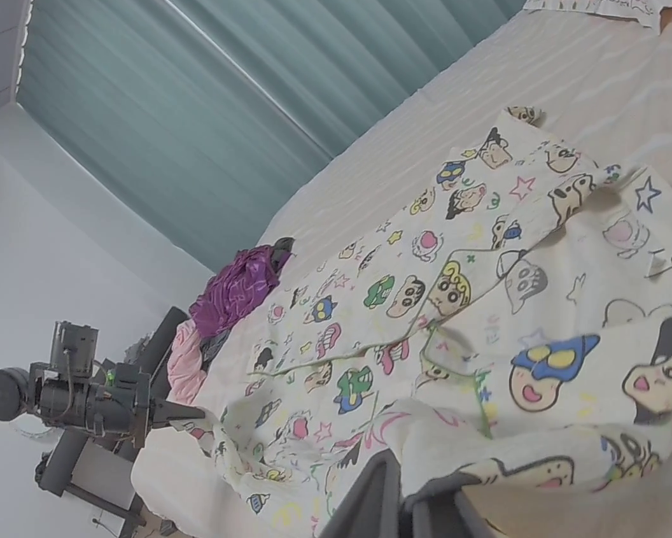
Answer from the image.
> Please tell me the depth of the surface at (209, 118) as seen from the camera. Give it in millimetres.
1861
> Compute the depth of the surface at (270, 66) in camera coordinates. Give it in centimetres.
157.7
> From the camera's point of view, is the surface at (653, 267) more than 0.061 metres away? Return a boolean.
True
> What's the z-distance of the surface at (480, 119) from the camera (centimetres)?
49.5
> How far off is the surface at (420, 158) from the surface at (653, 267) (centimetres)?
49.8
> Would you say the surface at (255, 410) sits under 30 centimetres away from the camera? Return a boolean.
False
